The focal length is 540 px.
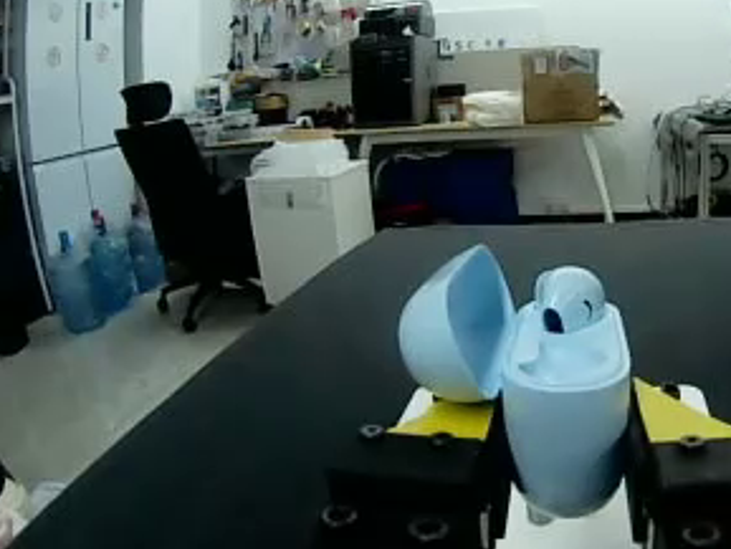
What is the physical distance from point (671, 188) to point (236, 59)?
9.811 ft

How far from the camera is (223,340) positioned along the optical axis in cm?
233.6

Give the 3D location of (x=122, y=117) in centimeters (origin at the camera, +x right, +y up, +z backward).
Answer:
(-170.0, 90.0, -321.5)

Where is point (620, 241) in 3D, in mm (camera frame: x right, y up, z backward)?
(268, 32, -517)

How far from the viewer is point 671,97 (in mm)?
2471

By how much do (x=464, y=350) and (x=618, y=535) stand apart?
139 mm

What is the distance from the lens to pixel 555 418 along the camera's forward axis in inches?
3.27

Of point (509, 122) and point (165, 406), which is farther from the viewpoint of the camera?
point (509, 122)

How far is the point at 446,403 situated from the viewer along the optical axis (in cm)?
9.9

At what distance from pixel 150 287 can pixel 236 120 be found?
1.144 m

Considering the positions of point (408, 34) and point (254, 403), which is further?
point (408, 34)

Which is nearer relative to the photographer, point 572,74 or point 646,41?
point 572,74

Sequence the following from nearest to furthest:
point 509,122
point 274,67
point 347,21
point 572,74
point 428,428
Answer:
point 428,428
point 572,74
point 509,122
point 347,21
point 274,67

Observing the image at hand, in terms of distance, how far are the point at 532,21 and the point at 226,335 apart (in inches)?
90.56

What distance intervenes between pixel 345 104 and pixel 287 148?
3.702 ft

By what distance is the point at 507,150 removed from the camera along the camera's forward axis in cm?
282.2

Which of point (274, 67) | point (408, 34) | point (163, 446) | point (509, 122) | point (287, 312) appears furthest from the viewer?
point (274, 67)

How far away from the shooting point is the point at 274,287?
8.198 feet

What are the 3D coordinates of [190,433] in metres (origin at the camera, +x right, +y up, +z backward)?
(-0.113, -0.097, -0.308)

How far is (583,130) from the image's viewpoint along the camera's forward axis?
7.111ft

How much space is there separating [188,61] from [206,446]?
381.9 cm

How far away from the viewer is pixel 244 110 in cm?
337.2

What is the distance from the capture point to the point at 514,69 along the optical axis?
271.6 centimetres
